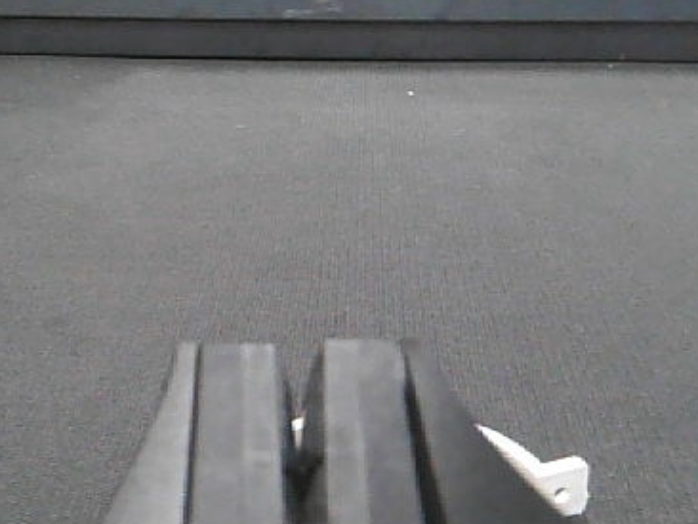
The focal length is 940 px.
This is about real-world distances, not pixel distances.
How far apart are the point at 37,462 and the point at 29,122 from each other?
0.451m

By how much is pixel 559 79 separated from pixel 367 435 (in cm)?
85.1

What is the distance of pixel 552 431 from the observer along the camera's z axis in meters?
0.399

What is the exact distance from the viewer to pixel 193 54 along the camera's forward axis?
0.958 metres

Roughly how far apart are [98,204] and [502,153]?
0.988 feet

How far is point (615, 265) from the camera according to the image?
1.787 ft

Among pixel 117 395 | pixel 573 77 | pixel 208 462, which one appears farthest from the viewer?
pixel 573 77

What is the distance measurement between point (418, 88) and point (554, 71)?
0.153m

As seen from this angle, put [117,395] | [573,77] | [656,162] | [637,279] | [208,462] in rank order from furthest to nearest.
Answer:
[573,77]
[656,162]
[637,279]
[117,395]
[208,462]

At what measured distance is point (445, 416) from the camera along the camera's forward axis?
101 mm

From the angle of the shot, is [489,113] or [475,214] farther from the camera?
[489,113]

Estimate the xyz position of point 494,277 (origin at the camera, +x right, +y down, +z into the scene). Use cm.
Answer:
(8.0, 0.8, 52.9)

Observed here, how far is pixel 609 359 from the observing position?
1.494 ft

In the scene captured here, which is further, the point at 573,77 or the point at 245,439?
the point at 573,77

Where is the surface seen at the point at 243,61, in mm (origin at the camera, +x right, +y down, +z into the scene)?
(-108, -205, 947)

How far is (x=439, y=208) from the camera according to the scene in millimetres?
616

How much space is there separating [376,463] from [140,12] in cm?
91.4

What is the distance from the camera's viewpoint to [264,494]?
8.9 centimetres

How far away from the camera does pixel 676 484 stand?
37.4cm

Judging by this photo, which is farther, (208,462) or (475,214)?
(475,214)

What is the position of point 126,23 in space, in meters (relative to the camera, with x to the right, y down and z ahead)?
(-0.229, -0.245, 0.945)

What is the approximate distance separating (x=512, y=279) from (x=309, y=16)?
1.645ft

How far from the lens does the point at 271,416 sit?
98 millimetres
